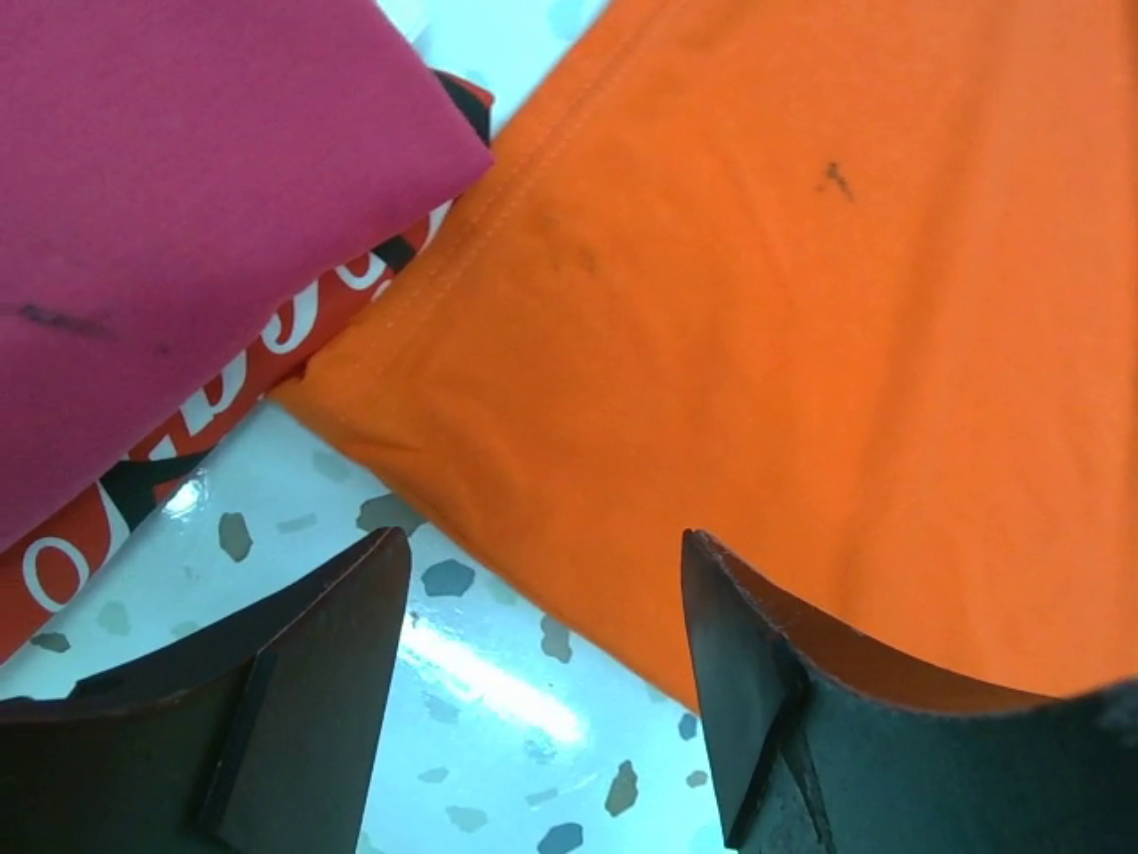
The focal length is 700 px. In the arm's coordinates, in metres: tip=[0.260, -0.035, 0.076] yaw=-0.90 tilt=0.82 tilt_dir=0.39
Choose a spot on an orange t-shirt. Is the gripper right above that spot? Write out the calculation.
Orange t-shirt: at (785, 283)
Spot straight below the gripper: (488, 501)
Offset right in the image ≈ 0.103 m
Offset up in the image ≈ 0.070 m
Image right, in the arm's axes = (cos(yaw), sin(yaw)) = (cos(-0.90), sin(-0.90)) = (0.622, -0.783)
Image up, in the arm's axes = (-sin(yaw), cos(yaw)) = (0.783, 0.622)
Move = offset right × image right + offset up × image up = 0.103 × (0.622, -0.783) + 0.070 × (0.783, 0.622) = (0.119, -0.037) m
New position = tip + move = (0.260, -0.035) + (0.119, -0.037) = (0.379, -0.072) m
Length of the move = √(0.119² + (-0.037)²) = 0.125 m
Lined up (within 0.02 m)? 0.125 ≥ 0.02, so no
